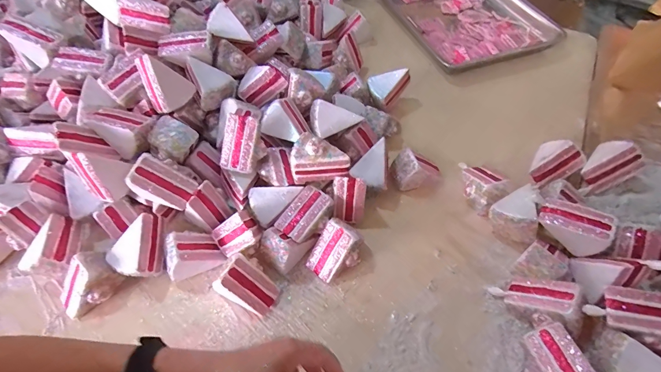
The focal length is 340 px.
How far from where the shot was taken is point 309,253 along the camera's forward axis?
557mm

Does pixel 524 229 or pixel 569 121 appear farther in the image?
pixel 569 121

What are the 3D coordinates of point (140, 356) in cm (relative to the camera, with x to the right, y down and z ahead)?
(-18.1, 16.1, 32.1)

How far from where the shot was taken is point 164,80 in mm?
570

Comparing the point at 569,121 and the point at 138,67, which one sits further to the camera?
the point at 569,121

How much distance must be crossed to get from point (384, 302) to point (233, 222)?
0.259 m

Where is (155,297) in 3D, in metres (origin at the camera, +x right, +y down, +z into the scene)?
(-0.272, 0.174, 0.526)

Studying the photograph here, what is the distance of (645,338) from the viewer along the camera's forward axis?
0.409 meters

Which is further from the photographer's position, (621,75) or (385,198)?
(621,75)

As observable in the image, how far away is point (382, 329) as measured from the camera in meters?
0.494

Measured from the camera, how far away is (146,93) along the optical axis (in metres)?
0.606

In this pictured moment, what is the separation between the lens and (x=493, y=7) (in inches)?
41.05

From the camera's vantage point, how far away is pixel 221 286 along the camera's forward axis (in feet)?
1.567

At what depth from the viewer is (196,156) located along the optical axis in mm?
615

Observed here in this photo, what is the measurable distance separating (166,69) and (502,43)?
78.3cm

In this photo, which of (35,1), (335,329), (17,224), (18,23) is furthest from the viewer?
(35,1)

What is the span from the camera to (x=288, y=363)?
1.068 feet

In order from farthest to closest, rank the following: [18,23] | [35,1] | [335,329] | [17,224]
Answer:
[35,1] > [18,23] > [17,224] > [335,329]

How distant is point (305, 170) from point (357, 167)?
0.109 m

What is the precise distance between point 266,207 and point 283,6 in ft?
1.952

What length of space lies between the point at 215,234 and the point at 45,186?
320 millimetres

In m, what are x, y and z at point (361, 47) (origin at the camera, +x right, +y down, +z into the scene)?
(0.086, -0.380, 0.927)

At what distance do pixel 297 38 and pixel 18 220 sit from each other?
0.619m
